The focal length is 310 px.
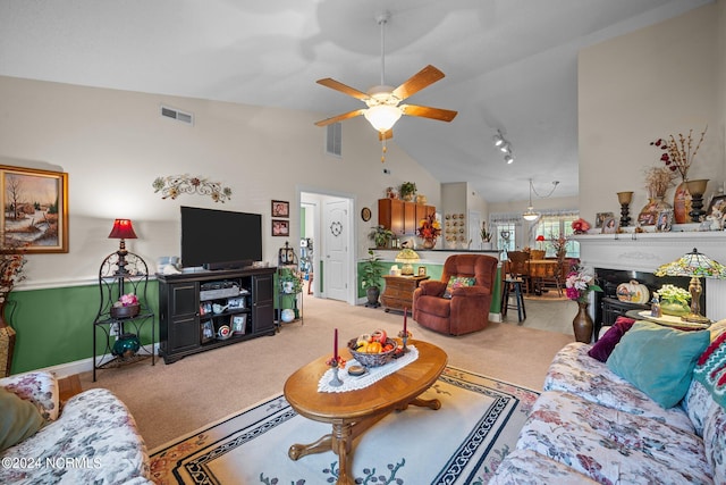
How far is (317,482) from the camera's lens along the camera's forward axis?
1593mm

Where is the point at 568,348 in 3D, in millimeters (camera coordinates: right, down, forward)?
(1522, 780, 2271)

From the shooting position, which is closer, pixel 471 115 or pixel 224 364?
pixel 224 364

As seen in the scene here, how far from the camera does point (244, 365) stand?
3.08m

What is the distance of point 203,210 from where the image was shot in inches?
142

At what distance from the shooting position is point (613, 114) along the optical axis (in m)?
3.50

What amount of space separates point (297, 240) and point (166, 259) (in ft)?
6.02

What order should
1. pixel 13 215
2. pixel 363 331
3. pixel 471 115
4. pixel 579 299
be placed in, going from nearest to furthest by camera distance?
pixel 13 215 → pixel 579 299 → pixel 363 331 → pixel 471 115

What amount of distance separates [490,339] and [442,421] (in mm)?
2010

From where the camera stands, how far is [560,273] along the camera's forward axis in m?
6.88

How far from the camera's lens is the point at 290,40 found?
277 centimetres

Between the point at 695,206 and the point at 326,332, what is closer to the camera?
the point at 695,206

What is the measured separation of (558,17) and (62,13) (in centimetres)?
401

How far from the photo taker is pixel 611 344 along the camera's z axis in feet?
6.65

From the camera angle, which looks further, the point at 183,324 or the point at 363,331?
the point at 363,331

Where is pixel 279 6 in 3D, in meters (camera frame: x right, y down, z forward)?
(-0.63, -1.79, 2.33)

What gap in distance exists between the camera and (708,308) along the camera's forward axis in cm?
271

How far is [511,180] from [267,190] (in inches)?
229

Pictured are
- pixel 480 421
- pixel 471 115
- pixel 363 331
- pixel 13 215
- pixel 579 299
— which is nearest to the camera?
pixel 480 421

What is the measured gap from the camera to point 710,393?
1.31 meters

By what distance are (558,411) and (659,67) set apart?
3802 millimetres

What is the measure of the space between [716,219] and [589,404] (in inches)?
92.4

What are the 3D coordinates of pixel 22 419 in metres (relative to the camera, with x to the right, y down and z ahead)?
(-1.43, 0.74, 1.29)
